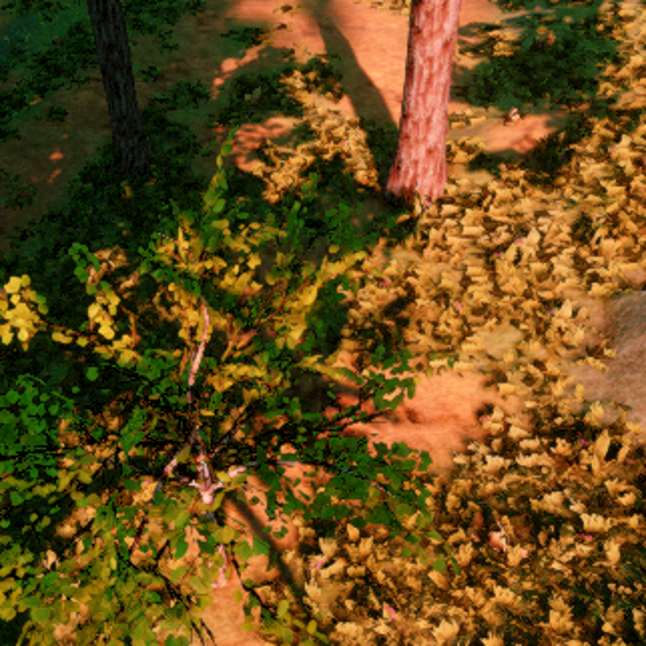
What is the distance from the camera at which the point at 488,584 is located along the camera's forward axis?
7.13 meters

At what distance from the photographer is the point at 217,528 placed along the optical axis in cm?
375

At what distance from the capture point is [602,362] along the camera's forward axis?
9.47 meters

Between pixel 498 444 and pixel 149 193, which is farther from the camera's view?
pixel 149 193

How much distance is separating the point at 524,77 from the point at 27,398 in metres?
13.2

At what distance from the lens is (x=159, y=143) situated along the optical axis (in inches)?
558

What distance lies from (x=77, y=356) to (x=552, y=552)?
719 centimetres

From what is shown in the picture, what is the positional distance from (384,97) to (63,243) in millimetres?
8198

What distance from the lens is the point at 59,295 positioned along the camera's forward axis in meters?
10.8

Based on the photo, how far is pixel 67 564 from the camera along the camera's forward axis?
11.6ft

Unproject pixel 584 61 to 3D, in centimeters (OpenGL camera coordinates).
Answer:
(544, 561, -1490)

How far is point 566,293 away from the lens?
10.4 meters

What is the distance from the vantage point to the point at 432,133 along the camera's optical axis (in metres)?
11.4

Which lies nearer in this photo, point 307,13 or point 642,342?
point 642,342

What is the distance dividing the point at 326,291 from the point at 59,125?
10.9 m

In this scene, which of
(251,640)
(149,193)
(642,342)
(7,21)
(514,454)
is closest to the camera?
(251,640)

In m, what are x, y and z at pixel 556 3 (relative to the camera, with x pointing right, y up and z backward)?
(5.40, 7.64, -16.51)

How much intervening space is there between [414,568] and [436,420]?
7.89 feet

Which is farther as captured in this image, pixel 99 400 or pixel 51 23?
pixel 51 23

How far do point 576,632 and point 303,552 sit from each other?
2.98 meters

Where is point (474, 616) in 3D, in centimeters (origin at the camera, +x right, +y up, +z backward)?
(150, -307, -695)

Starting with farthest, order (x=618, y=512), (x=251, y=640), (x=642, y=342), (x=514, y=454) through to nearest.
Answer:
(x=642, y=342), (x=514, y=454), (x=618, y=512), (x=251, y=640)

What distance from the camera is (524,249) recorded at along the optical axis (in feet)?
35.7
